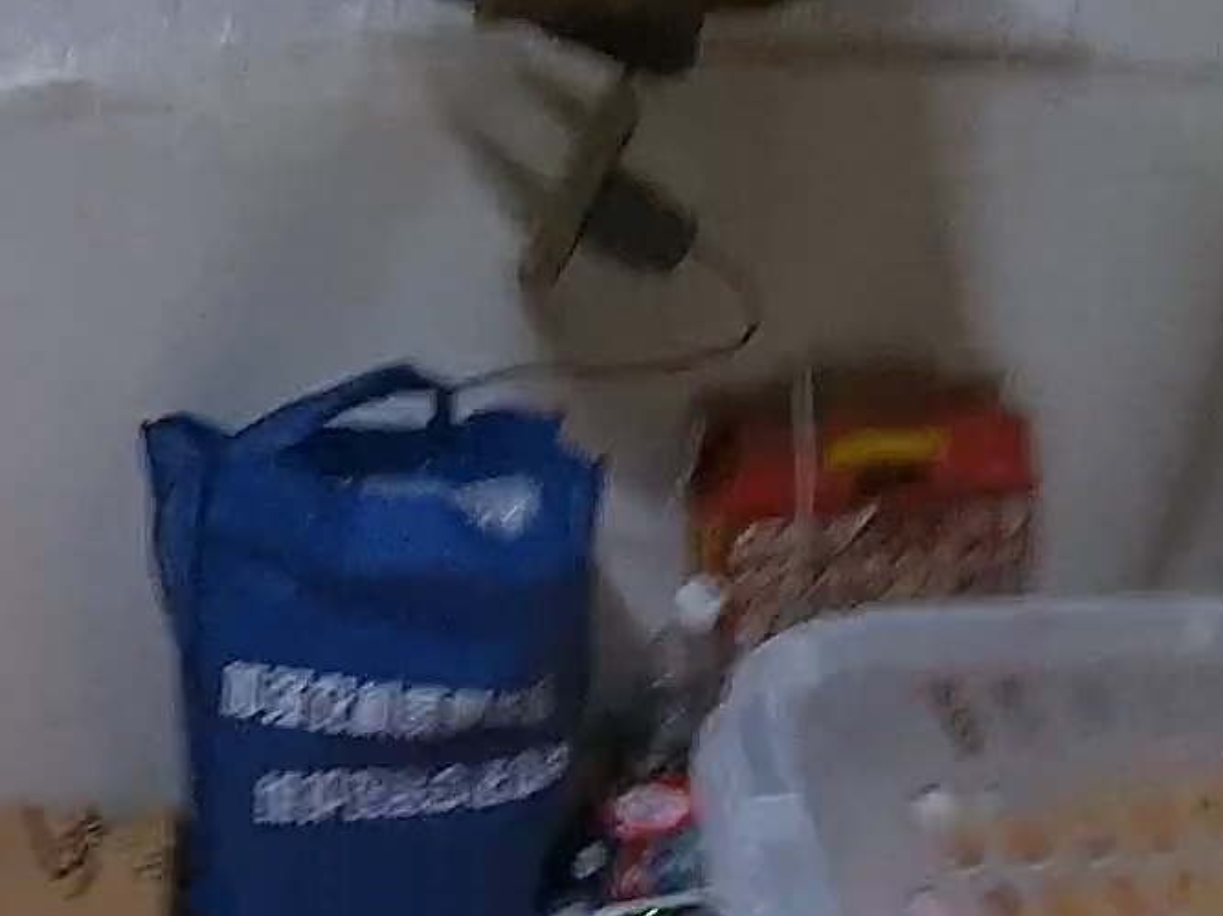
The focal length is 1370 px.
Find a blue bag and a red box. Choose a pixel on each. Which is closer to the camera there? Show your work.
Blue bag: pixel (381, 676), depth ≈ 73.2 cm
Red box: pixel (876, 492), depth ≈ 95.2 cm
Compare the depths: 73.2 < 95.2
Closer to the camera: blue bag
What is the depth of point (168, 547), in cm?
73.1
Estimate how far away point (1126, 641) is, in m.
0.30
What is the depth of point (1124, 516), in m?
1.13
